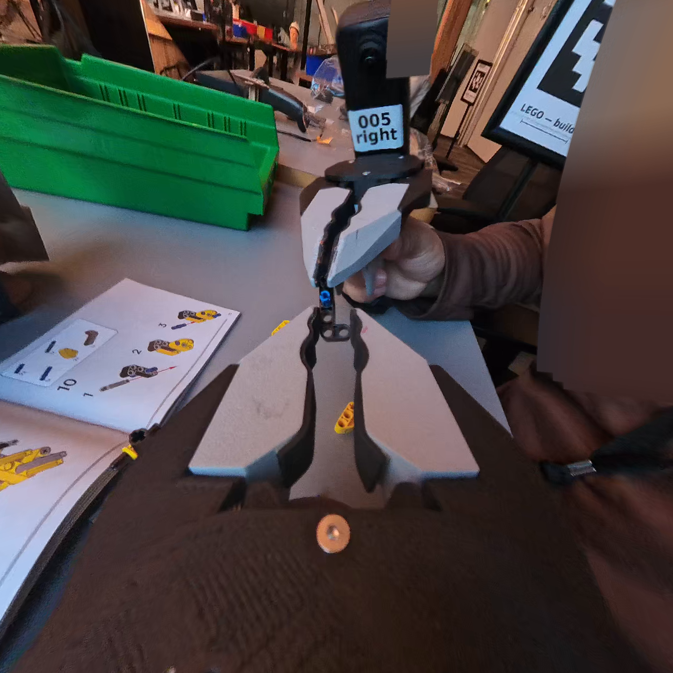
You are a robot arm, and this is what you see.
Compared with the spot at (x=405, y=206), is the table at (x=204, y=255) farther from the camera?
Yes.
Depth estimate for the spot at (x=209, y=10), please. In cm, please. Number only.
276.5
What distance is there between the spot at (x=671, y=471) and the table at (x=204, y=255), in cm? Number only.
39.1
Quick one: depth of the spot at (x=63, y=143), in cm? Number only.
27.2
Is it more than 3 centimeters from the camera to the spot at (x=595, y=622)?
Yes.
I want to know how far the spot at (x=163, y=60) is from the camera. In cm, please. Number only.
108.5
